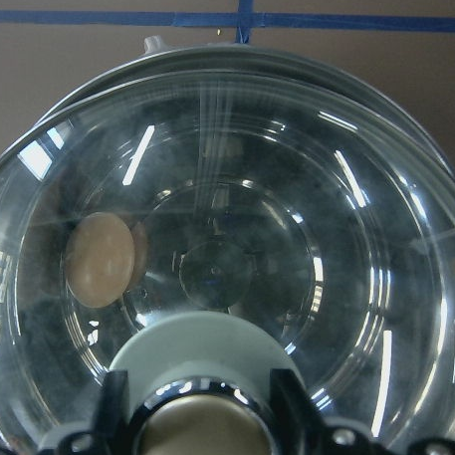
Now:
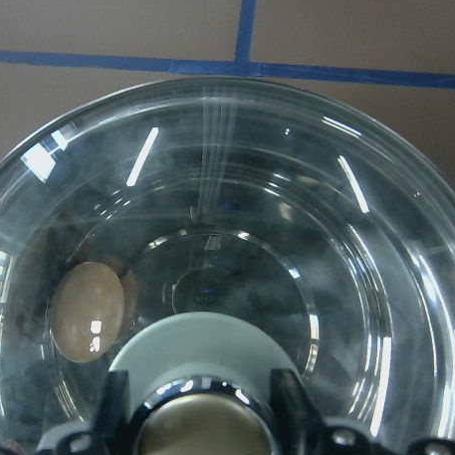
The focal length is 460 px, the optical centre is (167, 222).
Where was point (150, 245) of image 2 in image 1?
[158, 196]
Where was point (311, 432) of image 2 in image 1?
on the gripper
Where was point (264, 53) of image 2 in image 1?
[267, 3]
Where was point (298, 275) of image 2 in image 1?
[301, 219]
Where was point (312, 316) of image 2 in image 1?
[316, 258]
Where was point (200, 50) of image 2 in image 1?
[203, 2]
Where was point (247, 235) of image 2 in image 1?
[251, 183]
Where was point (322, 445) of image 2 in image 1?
on the gripper
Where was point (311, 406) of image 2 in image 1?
on the gripper
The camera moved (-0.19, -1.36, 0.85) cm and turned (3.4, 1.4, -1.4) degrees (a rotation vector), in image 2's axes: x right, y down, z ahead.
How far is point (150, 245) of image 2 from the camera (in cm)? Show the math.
Same point in image 1: (158, 196)
Lens distortion: small
Corrected for the turn = (158, 196) rotated by (-3.4, -1.4, 1.4) degrees = (147, 223)
Shift in y = 223 - 245 = -22 px
Pixels from centre = 223 - 222 = 1 px
Depth = (focal length * move down - pixels from centre * move ahead) / shift = (460 * (-1.36) - 1 * 0.85) / (-22) = (-625.6 - 0.85) / (-22) = -626.45 / (-22) = 28.5 cm
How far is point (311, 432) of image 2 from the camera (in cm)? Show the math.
Same point in image 1: it moves with the camera, so can't triangulate
Estimated depth ≈ 11.5 cm
